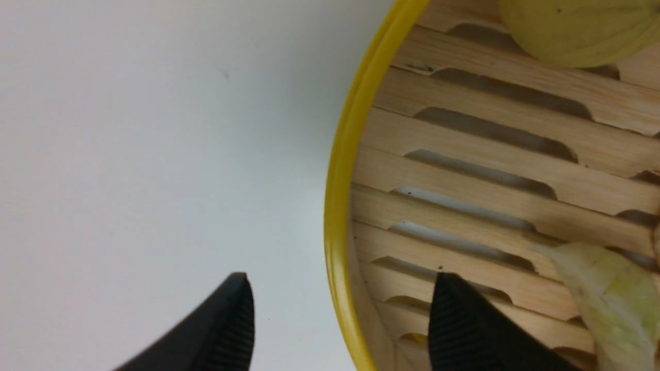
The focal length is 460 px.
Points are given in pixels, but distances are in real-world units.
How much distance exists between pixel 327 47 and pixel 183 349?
0.402 feet

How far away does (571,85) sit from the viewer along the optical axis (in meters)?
0.14

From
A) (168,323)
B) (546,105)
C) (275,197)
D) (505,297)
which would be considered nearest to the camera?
(546,105)

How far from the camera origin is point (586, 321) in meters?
0.15

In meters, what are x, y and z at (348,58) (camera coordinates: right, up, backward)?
(0.006, 0.048, -0.170)

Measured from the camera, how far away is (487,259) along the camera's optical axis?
161 millimetres

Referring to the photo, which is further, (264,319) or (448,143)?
(264,319)

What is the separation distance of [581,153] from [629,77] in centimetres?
2.5

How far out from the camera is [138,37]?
7.03 inches

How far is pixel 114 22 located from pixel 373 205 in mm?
121

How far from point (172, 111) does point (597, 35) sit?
145 mm

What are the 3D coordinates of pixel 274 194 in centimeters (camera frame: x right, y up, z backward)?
(-2.3, -0.1, -18.6)

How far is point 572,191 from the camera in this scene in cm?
14.9

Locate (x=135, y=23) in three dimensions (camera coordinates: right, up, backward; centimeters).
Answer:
(-7.4, 6.4, -17.7)

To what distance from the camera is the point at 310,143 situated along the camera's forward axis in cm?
17.9

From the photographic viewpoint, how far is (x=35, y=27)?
0.18m

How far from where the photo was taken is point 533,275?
6.28 inches

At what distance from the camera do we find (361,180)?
6.26 inches

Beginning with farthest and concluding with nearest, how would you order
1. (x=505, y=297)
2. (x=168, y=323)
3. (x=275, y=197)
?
(x=168, y=323) → (x=275, y=197) → (x=505, y=297)

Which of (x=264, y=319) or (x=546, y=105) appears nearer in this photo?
(x=546, y=105)

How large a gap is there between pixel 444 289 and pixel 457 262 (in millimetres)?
60

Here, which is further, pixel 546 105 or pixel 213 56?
pixel 213 56

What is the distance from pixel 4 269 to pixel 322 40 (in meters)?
0.18
